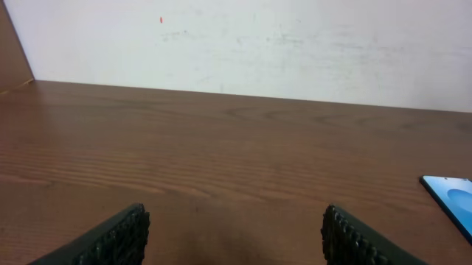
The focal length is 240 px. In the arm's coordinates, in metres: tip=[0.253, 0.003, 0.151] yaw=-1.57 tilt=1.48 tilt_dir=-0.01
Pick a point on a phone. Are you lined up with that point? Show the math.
Phone: at (450, 190)
Going straight down, the gripper lands: below the picture
Error right in the picture ≈ 0.321 m
Error up in the picture ≈ 0.187 m
Picture right, in the arm's axes = (cos(yaw), sin(yaw)) = (cos(-1.57), sin(-1.57)) = (0.001, -1.000)
Picture up, in the arm's axes = (-sin(yaw), cos(yaw)) = (1.000, 0.001)
Move = error right × picture right + error up × picture up = 0.321 × (0.001, -1.000) + 0.187 × (1.000, 0.001) = (0.187, -0.321) m
Goal = tip + move = (0.253, 0.003) + (0.187, -0.321) = (0.440, -0.318) m
Distance to move = √(0.187² + (-0.321)²) = 0.371 m
Lined up (within 0.02 m)? 0.371 ≥ 0.02, so no
